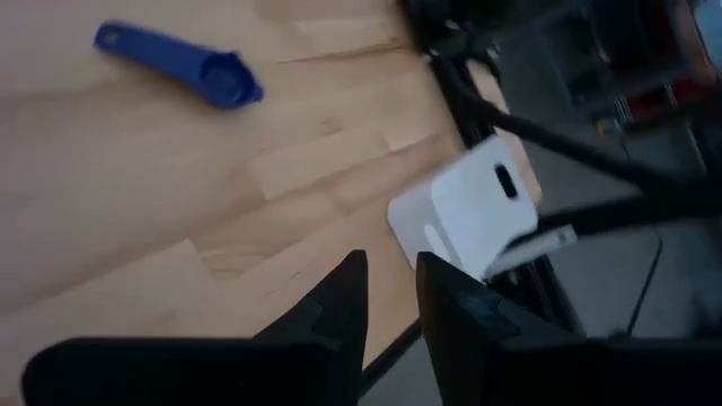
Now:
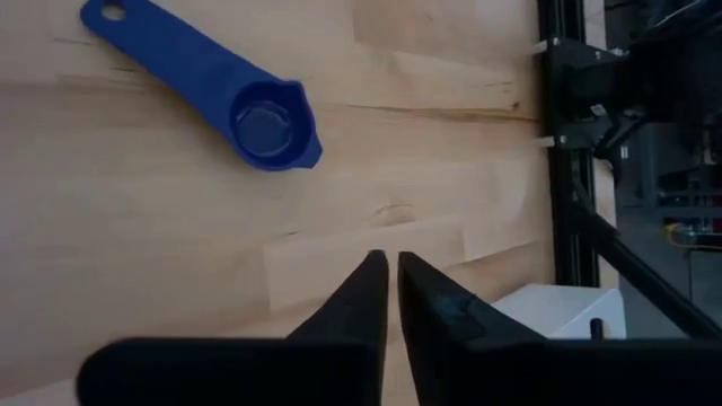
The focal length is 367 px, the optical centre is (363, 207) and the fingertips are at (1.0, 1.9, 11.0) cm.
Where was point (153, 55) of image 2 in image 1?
[144, 55]
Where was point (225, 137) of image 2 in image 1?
[201, 92]
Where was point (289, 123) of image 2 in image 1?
[236, 78]
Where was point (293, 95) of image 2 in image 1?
[234, 60]
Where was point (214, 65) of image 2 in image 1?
[181, 52]
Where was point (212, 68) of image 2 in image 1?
[180, 53]
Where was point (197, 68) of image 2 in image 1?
[171, 56]
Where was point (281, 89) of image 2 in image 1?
[225, 58]
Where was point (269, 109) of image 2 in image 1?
[219, 73]
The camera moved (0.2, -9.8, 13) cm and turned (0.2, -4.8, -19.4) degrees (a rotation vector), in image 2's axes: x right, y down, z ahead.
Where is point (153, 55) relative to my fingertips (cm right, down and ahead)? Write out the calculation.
Match in image 1: (144, 55)
Lens distortion: small
Without the rotation = (144, 55) rotated by (-0.2, 4.8, 19.4) degrees = (243, 6)
Disparity in x = 243 - 153 = 90 px
Pixels from centre = 243 - 363 = -120 px
Depth = (focal length × move right - pixels from centre × move ahead) / disparity = (367 × 0.2 - (-120) × 13) / 90 = (73.4 - (-1560)) / 90 = 1633.4 / 90 = 18.1 cm
Right of the camera ≈ -10.5 cm
Down from the camera ≈ -7.6 cm
Offset = (right, down, depth) - fingertips = (-10.5, -7.6, 18.1) - (1.0, 1.9, 11.0) = (-11.5, -9.5, 7.1) cm
Is that point where the fingertips would close? no
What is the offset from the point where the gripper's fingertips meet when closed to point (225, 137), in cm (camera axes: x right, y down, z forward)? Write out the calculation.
Match in image 1: (201, 92)
Lens distortion: small
Without the rotation = (201, 92) rotated by (-0.2, 4.8, 19.4) degrees = (281, 56)
Disparity in y = 56 - 137 = -81 px
Pixels from centre = 56 - 207 = -151 px
Depth = (focal length × move down - pixels from centre × move ahead) / disparity = (367 × (-9.8) - (-151) × 13) / (-81) = (-3596.6 - (-1963)) / (-81) = -1633.6 / (-81) = 20.2 cm
Right of the camera = (x - centre x) × depth / focal length = (225 - 363) × 20.2 / 367 = -7.6 cm
Down from the camera = (y - centre y) × depth / focal length = (137 - 207) × 20.2 / 367 = -3.9 cm
Offset = (right, down, depth) - fingertips = (-7.6, -3.9, 20.2) - (1.0, 1.9, 11.0) = (-8.6, -5.8, 9.2) cm
Is that point where the fingertips would close? no
